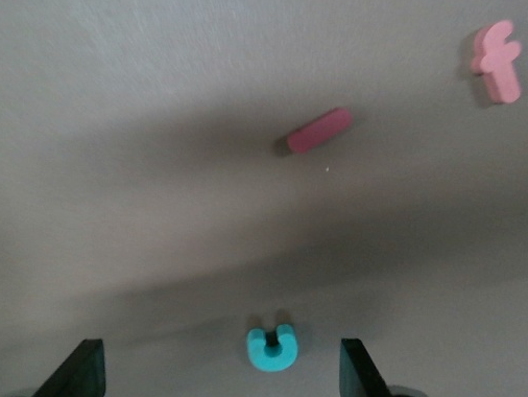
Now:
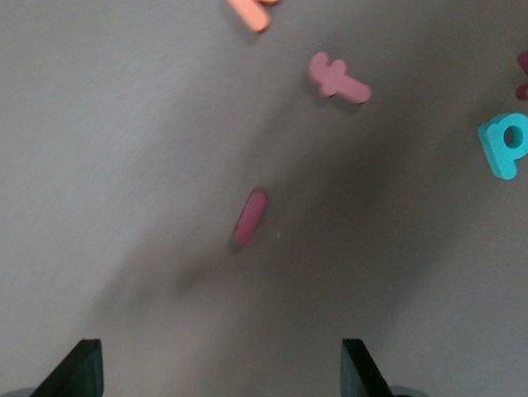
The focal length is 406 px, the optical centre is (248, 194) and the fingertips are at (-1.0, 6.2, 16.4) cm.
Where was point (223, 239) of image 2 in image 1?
[276, 134]
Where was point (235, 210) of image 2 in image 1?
[309, 114]
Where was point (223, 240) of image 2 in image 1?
[275, 135]
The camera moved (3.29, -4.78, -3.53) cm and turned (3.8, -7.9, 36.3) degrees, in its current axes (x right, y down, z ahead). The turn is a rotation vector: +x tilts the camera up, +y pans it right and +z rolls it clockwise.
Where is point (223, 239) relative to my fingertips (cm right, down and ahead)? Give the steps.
Match in image 1: (276, 134)
Lens distortion: small
Without the rotation = (276, 134) rotated by (-3.8, 7.9, -36.3) degrees = (296, 137)
Parallax in y = 137 - 239 = -102 px
Pixels from centre = 137 - 194 = -57 px
Depth = (focal length · move down - pixels from centre · move ahead) / parallax = (406 · (-4.78) - (-57) · (-3.53)) / (-102) = (-1940.68 - 201.21) / (-102) = -2141.89 / (-102) = 21.0 cm
Right of the camera = (x - centre x) · depth / focal length = (223 - 248) · 21.0 / 406 = -1.3 cm
Down from the camera = (y - centre y) · depth / focal length = (239 - 194) · 21.0 / 406 = 2.3 cm
Offset = (right, down, depth) - fingertips = (-1.3, 2.3, 21.0) - (-1.0, 6.2, 16.4) = (-0.3, -3.9, 4.6) cm
Between the fingers? no
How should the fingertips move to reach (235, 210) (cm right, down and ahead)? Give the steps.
Match in image 1: (309, 114)
Lens distortion: small
Without the rotation = (309, 114) rotated by (-3.8, 7.9, -36.3) degrees = (311, 101)
Parallax in y = 101 - 210 = -109 px
Pixels from centre = 101 - 194 = -93 px
Depth = (focal length · move down - pixels from centre · move ahead) / parallax = (406 · (-4.78) - (-93) · (-3.53)) / (-109) = (-1940.68 - 328.29) / (-109) = -2268.97 / (-109) = 20.8 cm
Right of the camera = (x - centre x) · depth / focal length = (235 - 248) · 20.8 / 406 = -0.7 cm
Down from the camera = (y - centre y) · depth / focal length = (210 - 194) · 20.8 / 406 = 0.8 cm
Offset = (right, down, depth) - fingertips = (-0.7, 0.8, 20.8) - (-1.0, 6.2, 16.4) = (0.3, -5.4, 4.4) cm
Between the fingers? no
